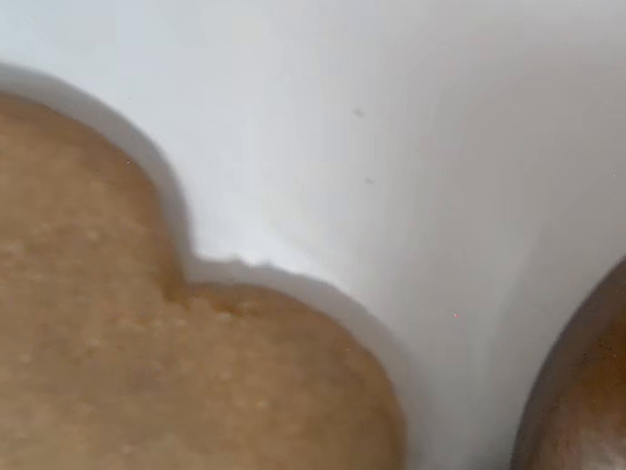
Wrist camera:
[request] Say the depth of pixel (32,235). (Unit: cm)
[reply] Somewhere near 10.0 cm.
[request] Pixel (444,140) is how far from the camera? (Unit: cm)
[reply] The depth is 8.4 cm.
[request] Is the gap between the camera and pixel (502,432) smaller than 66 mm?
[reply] No.
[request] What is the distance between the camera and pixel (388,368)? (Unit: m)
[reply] 0.097 m or so.
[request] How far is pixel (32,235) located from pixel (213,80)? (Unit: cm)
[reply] Close to 3.3 cm.
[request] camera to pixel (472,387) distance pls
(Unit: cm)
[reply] Somewhere near 9.4 cm.
